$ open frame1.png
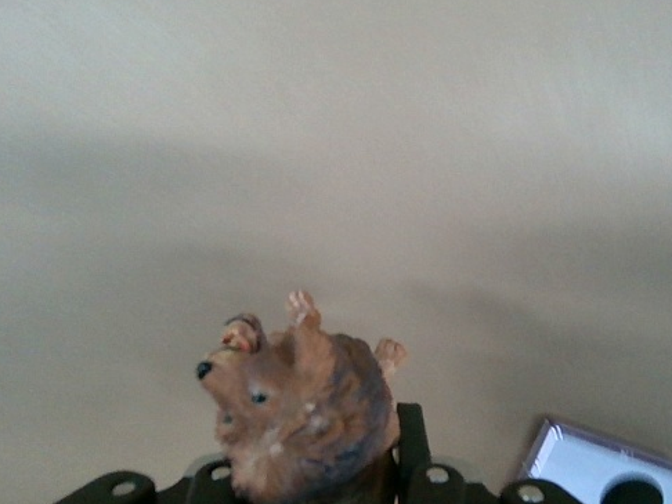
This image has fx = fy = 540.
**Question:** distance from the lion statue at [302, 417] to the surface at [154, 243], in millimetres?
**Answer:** 191

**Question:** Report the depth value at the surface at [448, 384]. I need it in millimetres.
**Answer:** 266

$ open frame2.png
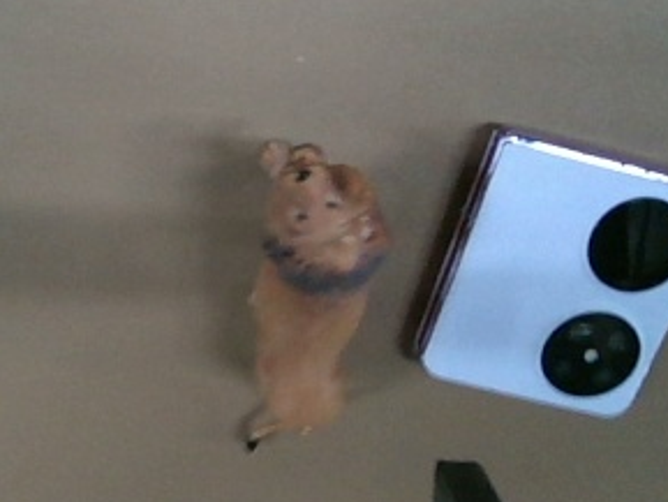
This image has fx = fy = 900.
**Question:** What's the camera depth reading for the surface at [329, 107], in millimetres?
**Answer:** 272

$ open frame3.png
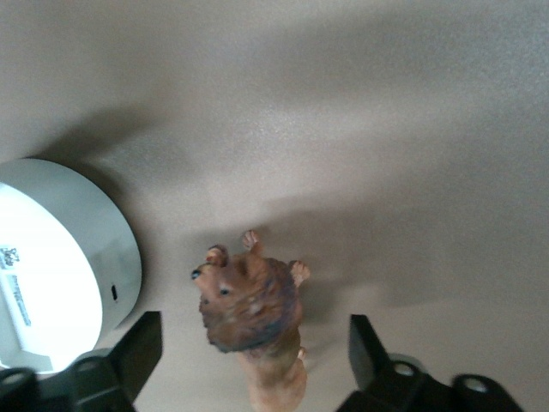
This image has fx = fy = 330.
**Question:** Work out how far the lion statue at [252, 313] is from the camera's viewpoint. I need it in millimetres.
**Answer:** 105

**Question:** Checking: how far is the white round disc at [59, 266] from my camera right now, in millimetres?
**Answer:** 160

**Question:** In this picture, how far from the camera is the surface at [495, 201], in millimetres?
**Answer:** 148

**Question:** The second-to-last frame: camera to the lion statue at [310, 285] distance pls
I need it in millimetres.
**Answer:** 217

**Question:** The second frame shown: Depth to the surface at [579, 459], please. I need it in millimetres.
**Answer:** 333

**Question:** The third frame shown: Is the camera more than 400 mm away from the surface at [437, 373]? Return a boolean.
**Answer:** False

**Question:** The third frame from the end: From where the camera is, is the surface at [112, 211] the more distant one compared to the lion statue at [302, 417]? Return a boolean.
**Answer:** True

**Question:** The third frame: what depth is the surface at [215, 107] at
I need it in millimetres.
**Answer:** 157

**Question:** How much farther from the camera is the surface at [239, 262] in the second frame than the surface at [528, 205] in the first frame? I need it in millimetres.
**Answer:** 45

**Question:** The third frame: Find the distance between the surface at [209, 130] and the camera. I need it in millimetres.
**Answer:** 161

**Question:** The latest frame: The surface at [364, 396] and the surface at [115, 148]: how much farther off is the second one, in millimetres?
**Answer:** 85

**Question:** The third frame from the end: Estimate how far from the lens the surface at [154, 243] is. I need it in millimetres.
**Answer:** 266

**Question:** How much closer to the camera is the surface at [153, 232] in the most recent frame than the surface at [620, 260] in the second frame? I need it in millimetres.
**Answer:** 98

